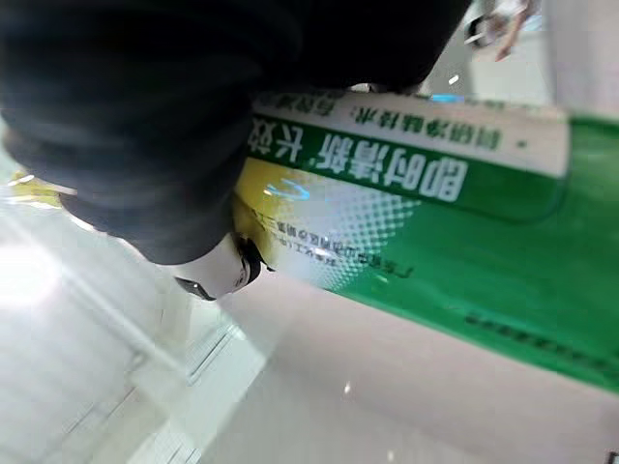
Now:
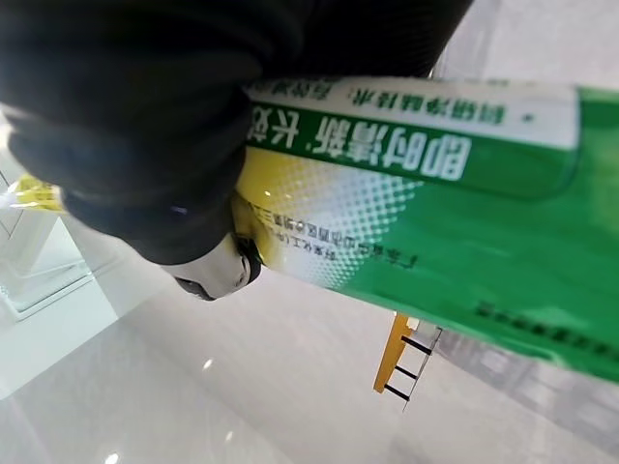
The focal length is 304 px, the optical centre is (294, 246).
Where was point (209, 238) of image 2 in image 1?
on the gripper
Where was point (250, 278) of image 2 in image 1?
on the gripper
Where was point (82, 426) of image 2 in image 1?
[275, 462]
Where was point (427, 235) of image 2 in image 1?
moved
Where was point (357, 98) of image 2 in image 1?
moved
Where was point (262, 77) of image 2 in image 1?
on the gripper
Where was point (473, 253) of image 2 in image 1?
moved
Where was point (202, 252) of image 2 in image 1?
on the gripper
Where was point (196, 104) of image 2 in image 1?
on the gripper
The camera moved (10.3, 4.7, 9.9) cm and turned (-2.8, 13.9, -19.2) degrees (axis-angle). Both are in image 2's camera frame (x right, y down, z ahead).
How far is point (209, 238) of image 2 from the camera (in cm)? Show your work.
Match in image 1: it moves with the camera, so can't triangulate
Depth ≈ 8.4 cm
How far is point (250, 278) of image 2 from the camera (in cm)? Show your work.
Match in image 1: it moves with the camera, so can't triangulate
Depth ≈ 10.6 cm
